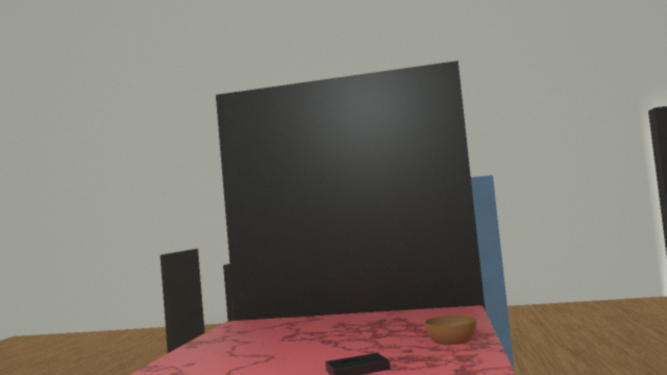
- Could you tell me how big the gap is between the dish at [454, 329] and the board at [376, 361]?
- 4 inches
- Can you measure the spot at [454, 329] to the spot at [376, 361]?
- 6 inches
